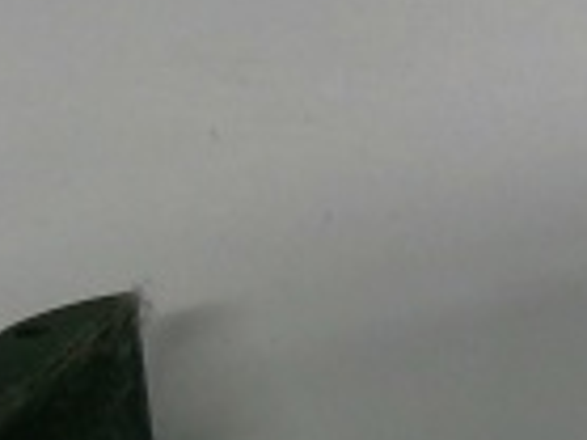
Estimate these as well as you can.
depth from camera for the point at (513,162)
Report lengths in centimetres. I'd estimate 11.4 cm.
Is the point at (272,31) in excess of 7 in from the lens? no
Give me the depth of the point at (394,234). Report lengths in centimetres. Depth: 11.3 cm.
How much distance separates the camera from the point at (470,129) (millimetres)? Roughly 118 mm from the viewpoint.
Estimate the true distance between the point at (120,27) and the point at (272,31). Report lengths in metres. Roughly 0.022 m.
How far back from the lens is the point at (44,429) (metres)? Around 0.074 m.
